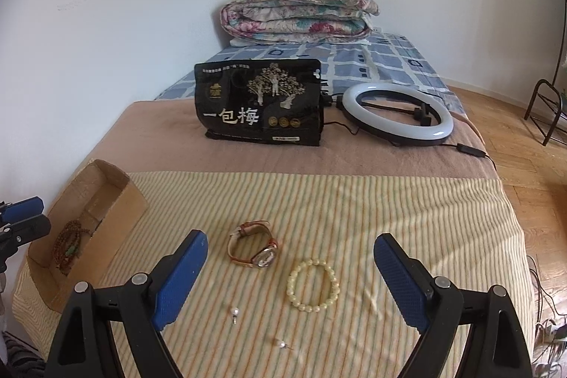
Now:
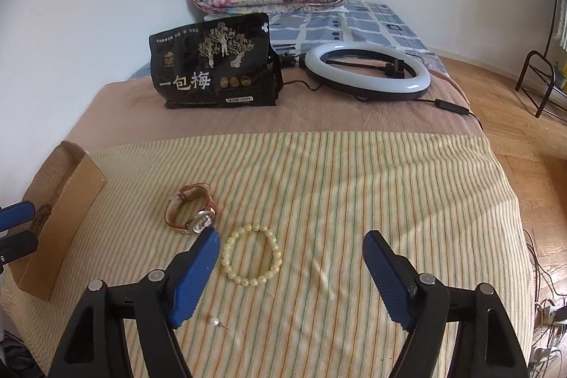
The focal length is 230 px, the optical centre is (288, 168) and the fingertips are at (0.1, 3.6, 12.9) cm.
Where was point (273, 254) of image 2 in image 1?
[332, 284]
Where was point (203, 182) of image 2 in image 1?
[262, 219]
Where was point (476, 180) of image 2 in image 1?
[490, 218]
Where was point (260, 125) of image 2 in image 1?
[308, 166]
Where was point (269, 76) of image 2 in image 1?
[316, 118]
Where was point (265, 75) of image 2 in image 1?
[314, 119]
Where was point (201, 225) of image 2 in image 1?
[264, 259]
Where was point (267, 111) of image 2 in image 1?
[312, 151]
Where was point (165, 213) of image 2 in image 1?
[226, 246]
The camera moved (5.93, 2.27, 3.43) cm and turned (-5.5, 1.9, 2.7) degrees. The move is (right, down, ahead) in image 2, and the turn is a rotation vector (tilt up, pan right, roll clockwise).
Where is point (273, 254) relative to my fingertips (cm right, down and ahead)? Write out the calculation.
Match in image 1: (332, 284)
Lens distortion: too large to triangulate
Depth ≈ 20.0 cm
Right of the camera ≈ -1.3 cm
Down from the camera ≈ 7.8 cm
From the fingertips = (right, down, depth) − fingertips = (-1.3, 7.8, 20.0) − (0.1, 3.6, 12.9) = (-1.4, 4.2, 7.1) cm
Between the fingers? no
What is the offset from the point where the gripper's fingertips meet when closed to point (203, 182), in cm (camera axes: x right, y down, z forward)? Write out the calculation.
Match in image 1: (262, 219)
Lens distortion: small
Without the rotation = (262, 219) rotated by (5.5, -1.9, -2.7) degrees = (257, 198)
Parallax in x = 257 − 203 = 54 px
Pixels from centre = 257 − 288 = -31 px
Depth = (focal length × move right − pixels from centre × move ahead) / parallax = (230 × 5.93 − (-31) × 3.43) / 54 = (1363.9 − (-106.33)) / 54 = 1470.23 / 54 = 27.2 cm
Right of the camera ≈ -10.6 cm
Down from the camera ≈ 1.7 cm
From the fingertips = (right, down, depth) − fingertips = (-10.6, 1.7, 27.2) − (0.1, 3.6, 12.9) = (-10.7, -1.9, 14.3) cm
Between the fingers? no
